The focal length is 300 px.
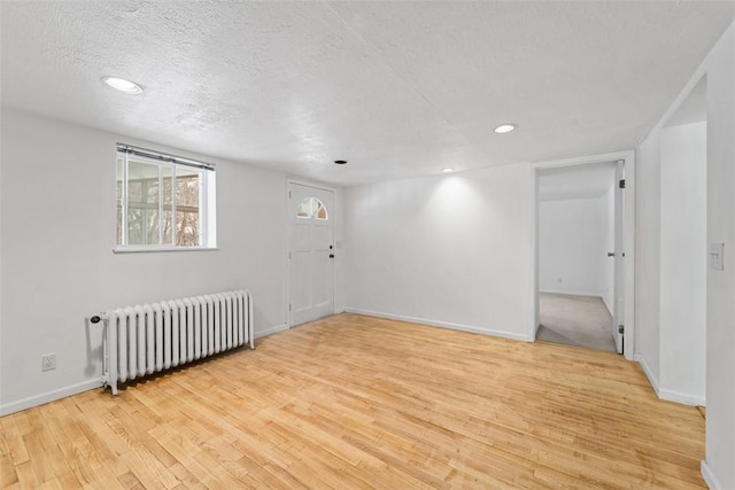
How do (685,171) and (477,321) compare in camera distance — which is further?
(477,321)

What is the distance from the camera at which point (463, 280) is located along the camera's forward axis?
13.6 feet

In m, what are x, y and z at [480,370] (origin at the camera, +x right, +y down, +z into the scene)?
(1.07, 1.19, 2.86)

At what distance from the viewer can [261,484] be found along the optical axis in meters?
1.51

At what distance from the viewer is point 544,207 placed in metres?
7.24

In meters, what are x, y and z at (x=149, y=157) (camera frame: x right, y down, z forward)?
(-2.13, -0.86, 2.95)

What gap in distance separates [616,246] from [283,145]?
381 cm

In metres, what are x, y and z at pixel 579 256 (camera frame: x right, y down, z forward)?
(4.79, 0.26, 6.79)

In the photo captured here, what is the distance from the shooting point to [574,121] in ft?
7.84

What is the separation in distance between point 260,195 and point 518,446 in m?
3.59

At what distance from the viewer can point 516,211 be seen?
12.3 feet

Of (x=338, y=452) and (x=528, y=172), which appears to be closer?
(x=338, y=452)

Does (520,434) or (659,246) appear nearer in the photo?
(520,434)

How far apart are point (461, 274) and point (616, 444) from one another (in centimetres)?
251

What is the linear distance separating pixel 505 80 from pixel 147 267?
10.9 ft

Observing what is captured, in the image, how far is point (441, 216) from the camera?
14.2 feet

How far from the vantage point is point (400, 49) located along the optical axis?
149cm

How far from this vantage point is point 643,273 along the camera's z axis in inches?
113

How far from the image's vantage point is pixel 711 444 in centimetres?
149

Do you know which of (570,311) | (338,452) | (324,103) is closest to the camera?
(338,452)

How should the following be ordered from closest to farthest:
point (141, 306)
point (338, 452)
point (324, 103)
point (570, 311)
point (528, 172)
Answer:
point (338, 452) < point (324, 103) < point (141, 306) < point (528, 172) < point (570, 311)

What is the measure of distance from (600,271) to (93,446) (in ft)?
26.9

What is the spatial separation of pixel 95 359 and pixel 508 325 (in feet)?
14.0
